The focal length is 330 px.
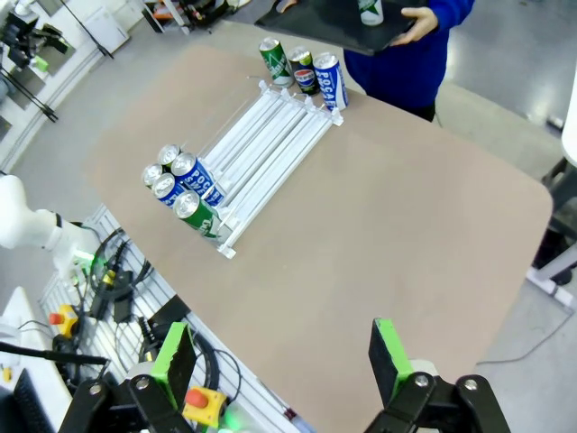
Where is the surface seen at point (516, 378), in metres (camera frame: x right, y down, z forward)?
(0.976, 0.664, 1.053)

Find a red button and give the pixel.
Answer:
(194, 398)

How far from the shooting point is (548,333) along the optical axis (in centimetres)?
107.1

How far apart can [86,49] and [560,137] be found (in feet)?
15.497

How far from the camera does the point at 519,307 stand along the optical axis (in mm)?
1168

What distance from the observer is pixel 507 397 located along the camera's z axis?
3.392 ft

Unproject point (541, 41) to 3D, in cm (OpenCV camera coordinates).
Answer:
(189.1, -136.2, 163.7)

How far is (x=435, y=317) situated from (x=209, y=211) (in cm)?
42.0

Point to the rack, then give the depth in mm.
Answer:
(270, 134), 721 mm

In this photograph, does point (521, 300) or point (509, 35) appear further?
point (509, 35)

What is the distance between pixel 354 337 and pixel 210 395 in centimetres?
33.9

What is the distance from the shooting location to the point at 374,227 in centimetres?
57.0

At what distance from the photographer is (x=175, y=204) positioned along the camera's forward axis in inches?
21.08

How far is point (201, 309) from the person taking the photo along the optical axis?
23.84 inches

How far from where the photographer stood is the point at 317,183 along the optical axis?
0.640 meters

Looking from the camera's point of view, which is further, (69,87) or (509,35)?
(69,87)

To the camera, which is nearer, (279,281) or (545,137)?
(279,281)

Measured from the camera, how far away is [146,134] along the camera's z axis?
0.878m

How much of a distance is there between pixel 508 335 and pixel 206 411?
4.124 ft
